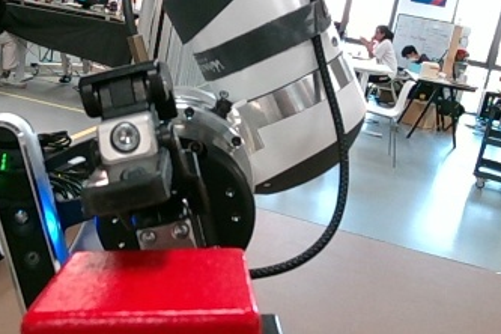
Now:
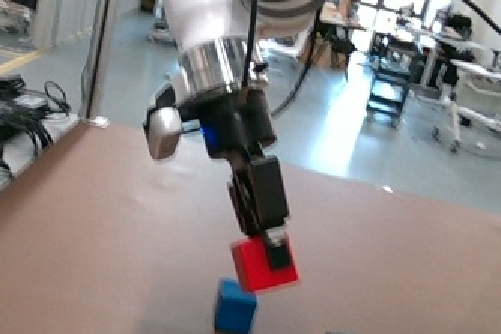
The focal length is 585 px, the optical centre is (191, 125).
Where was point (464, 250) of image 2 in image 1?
out of view
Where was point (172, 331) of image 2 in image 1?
out of view
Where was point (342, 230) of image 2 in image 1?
[419, 322]
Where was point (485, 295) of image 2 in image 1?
out of view
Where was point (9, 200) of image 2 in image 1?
hidden
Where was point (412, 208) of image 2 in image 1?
out of view
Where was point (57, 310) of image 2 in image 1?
out of view
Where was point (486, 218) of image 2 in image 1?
out of view
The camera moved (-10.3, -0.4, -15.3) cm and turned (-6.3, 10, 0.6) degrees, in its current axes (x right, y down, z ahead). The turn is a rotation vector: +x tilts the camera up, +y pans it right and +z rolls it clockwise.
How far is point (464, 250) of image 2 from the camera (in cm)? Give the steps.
Same point in image 1: out of view, so can't triangulate
Depth by eye ~ 123.0 cm
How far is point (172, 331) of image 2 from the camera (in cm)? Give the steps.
Same point in image 1: out of view, so can't triangulate
Depth by eye ~ 75.6 cm
